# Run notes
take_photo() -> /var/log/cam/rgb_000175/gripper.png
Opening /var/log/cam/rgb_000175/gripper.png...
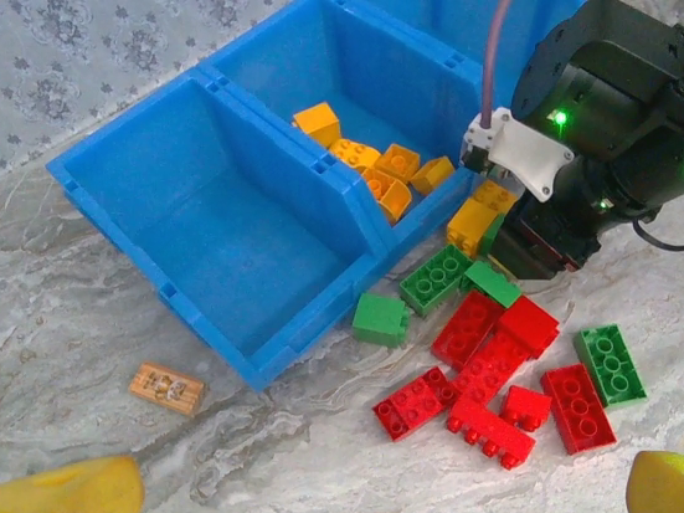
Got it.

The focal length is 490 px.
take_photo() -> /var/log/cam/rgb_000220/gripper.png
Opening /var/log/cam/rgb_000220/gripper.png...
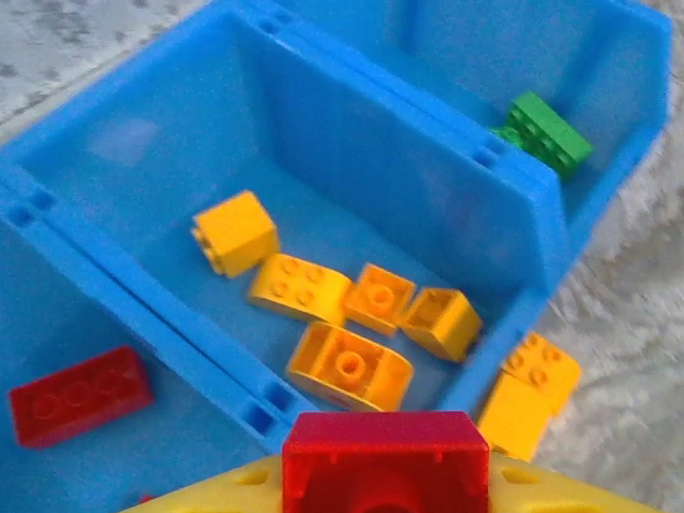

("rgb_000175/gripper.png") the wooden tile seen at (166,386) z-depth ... 405 mm
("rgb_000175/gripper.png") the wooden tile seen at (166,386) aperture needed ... 30 mm
